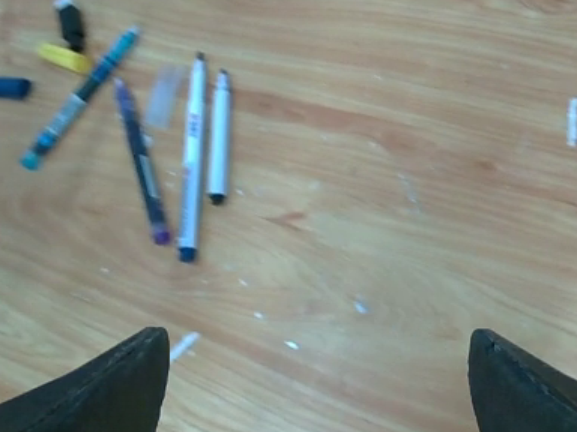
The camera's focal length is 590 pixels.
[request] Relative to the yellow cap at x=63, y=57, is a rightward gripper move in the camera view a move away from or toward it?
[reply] away from
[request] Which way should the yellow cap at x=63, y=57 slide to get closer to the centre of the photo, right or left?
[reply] right
